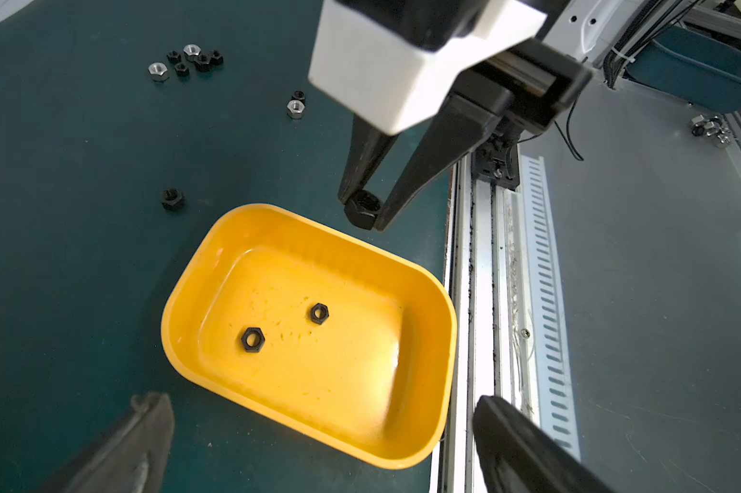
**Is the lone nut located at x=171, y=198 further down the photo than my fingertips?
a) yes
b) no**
b) no

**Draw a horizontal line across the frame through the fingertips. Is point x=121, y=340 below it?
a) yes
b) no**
b) no

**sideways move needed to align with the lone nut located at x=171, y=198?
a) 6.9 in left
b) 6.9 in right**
a) 6.9 in left

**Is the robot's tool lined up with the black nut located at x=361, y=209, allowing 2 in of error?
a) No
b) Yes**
b) Yes

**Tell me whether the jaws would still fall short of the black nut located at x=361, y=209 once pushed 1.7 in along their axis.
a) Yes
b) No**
a) Yes

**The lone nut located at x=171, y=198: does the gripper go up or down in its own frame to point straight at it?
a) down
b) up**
a) down

